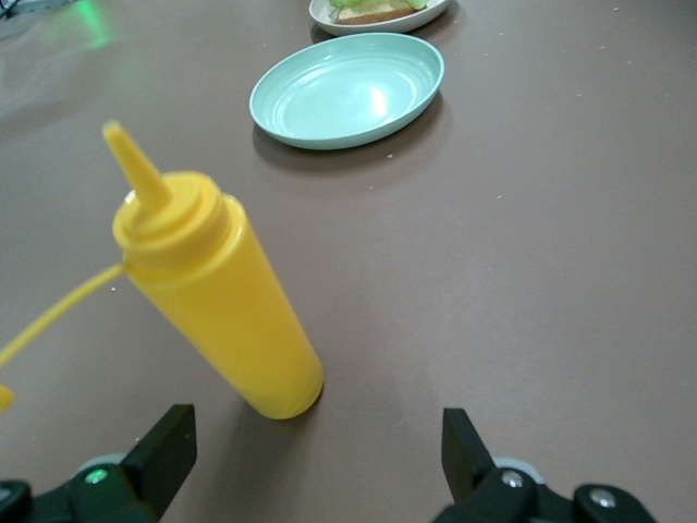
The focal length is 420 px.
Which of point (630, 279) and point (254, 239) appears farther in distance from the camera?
point (630, 279)

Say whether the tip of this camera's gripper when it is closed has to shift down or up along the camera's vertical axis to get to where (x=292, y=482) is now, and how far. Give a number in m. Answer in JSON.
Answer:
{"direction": "down", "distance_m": 0.056}

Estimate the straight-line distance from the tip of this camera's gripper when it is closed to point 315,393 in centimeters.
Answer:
8.0

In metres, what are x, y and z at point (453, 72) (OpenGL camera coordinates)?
(0.108, 0.202, -0.444)

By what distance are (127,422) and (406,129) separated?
0.326 meters

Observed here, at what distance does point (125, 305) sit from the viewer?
0.324 meters

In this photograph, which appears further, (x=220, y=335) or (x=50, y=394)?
(x=50, y=394)

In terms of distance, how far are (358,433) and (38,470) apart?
0.198m

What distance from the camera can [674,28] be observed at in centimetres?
41.6

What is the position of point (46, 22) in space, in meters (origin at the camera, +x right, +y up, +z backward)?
(-0.612, 0.483, -0.840)

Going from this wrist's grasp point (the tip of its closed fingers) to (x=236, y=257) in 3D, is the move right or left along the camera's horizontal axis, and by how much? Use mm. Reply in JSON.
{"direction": "left", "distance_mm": 29}

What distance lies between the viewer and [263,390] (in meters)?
0.209

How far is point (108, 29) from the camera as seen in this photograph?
29.35 inches

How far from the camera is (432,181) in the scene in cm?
34.5

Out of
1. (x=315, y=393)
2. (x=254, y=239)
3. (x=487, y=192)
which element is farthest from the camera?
(x=487, y=192)

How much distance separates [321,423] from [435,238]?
0.150m

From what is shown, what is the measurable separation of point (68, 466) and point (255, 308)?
0.616 ft

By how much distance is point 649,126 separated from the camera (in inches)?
13.25

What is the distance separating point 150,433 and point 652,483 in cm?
21.6

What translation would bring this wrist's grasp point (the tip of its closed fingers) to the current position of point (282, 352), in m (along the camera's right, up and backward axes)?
(-0.021, 0.018, -0.033)

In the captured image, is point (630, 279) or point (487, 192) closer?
point (630, 279)

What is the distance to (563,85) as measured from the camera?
1.289 ft

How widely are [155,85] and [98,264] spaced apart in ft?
1.043

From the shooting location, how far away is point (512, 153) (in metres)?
0.349

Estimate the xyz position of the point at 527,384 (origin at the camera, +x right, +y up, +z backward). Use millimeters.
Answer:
(97, -66, -230)

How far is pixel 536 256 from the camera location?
281 mm

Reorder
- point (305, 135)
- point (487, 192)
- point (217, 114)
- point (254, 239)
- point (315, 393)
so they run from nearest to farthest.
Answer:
point (254, 239) < point (315, 393) < point (487, 192) < point (305, 135) < point (217, 114)
